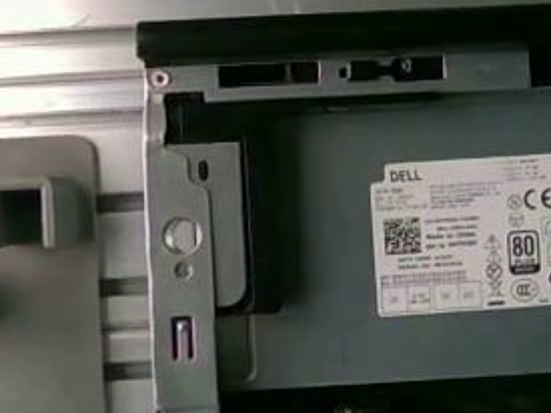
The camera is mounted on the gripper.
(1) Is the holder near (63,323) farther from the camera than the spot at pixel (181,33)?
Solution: yes
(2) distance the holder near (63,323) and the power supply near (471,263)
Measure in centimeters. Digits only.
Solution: 21.8
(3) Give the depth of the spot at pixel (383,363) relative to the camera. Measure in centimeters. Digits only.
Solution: 22.4
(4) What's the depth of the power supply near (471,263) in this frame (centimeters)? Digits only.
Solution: 22.4
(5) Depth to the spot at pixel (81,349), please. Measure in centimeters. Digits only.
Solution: 37.5
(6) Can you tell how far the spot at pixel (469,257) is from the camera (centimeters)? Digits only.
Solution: 22.4
